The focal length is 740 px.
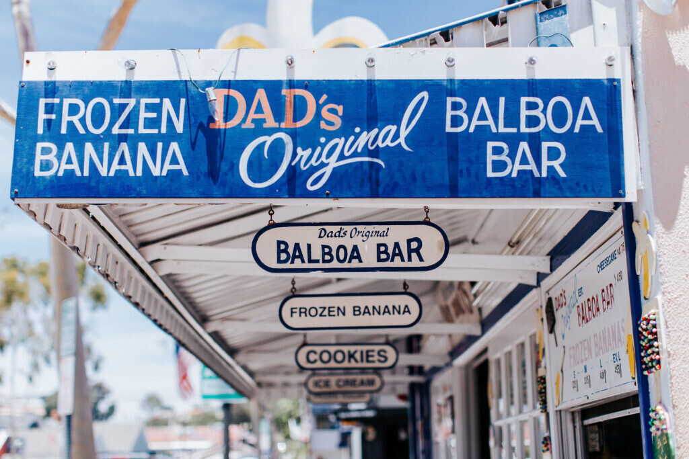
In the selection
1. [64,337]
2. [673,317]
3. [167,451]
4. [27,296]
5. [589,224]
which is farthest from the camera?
[167,451]

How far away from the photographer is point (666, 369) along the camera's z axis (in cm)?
350

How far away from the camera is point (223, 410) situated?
54.3 feet

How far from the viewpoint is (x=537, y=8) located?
14.5 feet

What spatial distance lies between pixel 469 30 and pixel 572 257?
1692mm

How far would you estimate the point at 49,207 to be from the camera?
421 cm

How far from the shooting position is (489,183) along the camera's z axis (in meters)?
3.86

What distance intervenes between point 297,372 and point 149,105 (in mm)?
11850

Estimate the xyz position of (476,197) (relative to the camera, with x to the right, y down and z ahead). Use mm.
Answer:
(687, -165, 3850)

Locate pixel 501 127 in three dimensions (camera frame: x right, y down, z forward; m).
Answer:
(0.83, -0.54, 3.91)

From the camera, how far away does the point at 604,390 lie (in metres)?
4.38

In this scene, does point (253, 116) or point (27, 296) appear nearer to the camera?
point (253, 116)

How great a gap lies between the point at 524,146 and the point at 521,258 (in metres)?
2.02

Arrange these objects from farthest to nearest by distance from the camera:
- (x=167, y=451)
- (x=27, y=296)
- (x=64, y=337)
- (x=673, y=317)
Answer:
(x=167, y=451) > (x=27, y=296) > (x=64, y=337) > (x=673, y=317)

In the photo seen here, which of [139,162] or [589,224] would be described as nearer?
[139,162]

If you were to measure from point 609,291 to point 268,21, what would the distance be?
6651mm

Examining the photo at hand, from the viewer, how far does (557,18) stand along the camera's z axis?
4355 mm

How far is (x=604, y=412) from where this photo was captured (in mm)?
4816

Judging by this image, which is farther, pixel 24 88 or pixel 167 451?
pixel 167 451

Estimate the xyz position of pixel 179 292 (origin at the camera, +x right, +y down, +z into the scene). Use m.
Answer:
(-1.58, 0.61, 7.05)

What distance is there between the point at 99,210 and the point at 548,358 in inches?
137

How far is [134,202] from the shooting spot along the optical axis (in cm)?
387

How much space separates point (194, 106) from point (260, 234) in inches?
32.6
